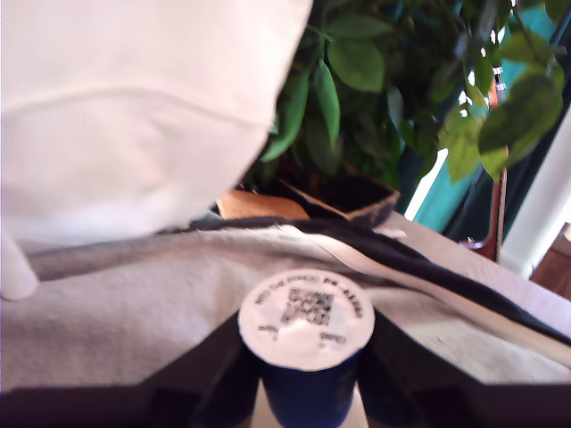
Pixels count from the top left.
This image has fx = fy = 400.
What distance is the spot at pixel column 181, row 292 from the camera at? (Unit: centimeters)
Depth: 27.9 centimeters.
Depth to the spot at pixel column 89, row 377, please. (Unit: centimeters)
About 23.6 centimeters.
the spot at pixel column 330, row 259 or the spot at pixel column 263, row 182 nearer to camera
The spot at pixel column 330, row 259 is closer to the camera.
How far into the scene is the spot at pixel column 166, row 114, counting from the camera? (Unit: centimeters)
It's about 24.1 centimeters away.
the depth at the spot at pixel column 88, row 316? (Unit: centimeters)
Around 23.8 centimeters.
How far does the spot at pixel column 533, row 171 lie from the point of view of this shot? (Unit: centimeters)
Depth: 130.2 centimeters.
